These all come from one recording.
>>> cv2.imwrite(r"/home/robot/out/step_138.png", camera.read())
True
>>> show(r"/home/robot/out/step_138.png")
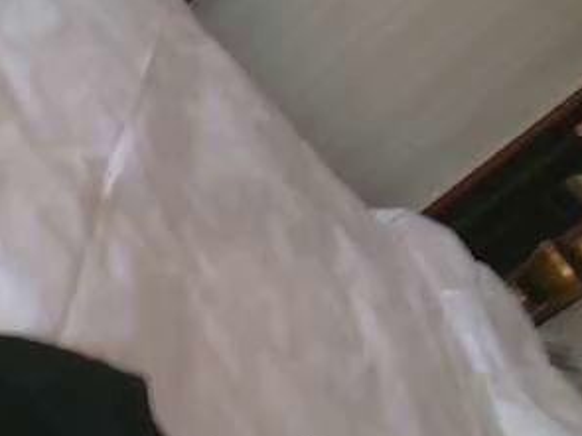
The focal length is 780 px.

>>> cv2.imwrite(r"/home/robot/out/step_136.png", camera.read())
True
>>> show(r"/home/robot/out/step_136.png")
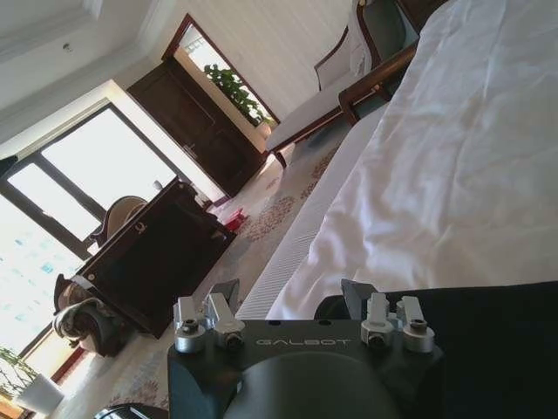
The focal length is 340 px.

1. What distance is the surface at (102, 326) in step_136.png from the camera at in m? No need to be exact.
Roughly 3.1 m.
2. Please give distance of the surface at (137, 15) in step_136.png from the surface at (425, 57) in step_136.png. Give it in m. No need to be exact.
About 4.2 m apart.
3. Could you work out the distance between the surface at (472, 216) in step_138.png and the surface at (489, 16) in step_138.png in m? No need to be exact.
Roughly 0.9 m.
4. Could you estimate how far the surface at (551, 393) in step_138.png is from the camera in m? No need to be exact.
It's roughly 1.4 m from the lens.
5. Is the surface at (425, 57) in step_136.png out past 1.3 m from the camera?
no
